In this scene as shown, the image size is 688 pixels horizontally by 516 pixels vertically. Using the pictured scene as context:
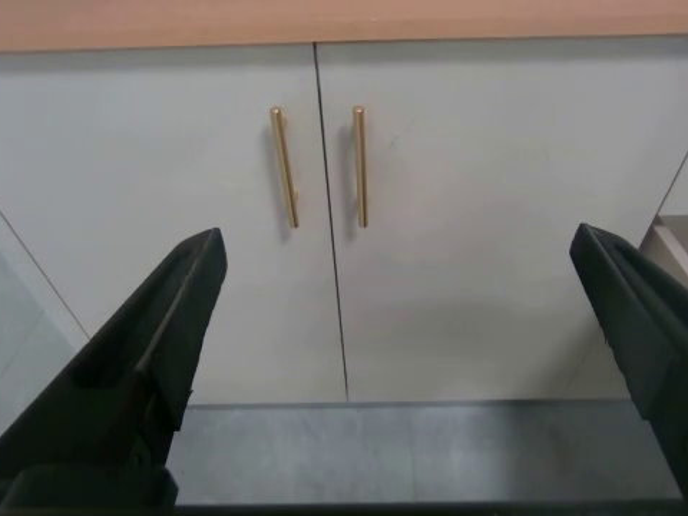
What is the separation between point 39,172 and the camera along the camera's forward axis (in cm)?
53.4

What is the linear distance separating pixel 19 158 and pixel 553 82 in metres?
0.562

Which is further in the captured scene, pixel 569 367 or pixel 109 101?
pixel 569 367

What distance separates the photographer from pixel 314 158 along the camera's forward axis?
0.515 m

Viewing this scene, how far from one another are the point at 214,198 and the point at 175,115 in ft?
0.343

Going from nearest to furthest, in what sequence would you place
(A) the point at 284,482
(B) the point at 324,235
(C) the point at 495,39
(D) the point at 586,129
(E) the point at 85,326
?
(C) the point at 495,39 < (D) the point at 586,129 < (B) the point at 324,235 < (E) the point at 85,326 < (A) the point at 284,482

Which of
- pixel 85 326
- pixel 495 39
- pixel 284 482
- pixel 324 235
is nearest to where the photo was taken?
pixel 495 39

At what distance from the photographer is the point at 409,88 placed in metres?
0.457

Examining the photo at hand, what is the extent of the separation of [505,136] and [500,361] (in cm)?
42.7

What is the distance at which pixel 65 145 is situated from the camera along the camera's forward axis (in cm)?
51.0

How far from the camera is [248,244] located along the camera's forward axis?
1.971 feet

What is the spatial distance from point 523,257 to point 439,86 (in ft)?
0.888

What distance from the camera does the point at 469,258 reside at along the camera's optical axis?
61.6cm

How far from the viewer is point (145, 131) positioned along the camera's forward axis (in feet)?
1.625

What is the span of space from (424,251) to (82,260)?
443 millimetres

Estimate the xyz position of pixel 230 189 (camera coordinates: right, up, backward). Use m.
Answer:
(-0.130, 0.078, -0.545)

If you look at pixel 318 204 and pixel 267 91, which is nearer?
pixel 267 91

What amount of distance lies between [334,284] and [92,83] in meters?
0.359

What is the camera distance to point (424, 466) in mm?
873

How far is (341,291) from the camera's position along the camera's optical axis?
0.662 meters

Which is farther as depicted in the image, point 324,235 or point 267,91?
point 324,235

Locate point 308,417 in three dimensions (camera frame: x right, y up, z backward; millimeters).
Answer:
(-71, -323, -954)

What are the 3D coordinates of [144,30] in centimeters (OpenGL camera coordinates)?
(-17.4, 19.8, -41.8)
